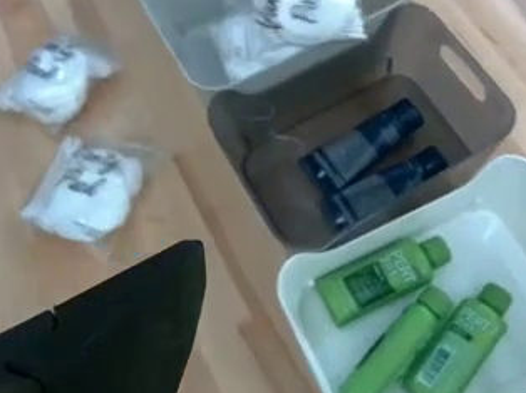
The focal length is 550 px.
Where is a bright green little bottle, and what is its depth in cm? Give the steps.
Pixel: (357, 288)
Endpoints: (326, 303), (446, 245)
Span in pixels = √((446 − 326)² + (303 − 245)²) = 133 px
Real span ≈ 9.8 cm
Distance = focal length × real span ÷ span in pixels = 550 × 9.8 ÷ 133 = 40.5 cm
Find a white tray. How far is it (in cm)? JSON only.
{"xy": [506, 244], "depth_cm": 43.1}
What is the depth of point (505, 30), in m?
0.527
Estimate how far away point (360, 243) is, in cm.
38.2
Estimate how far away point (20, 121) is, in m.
0.477
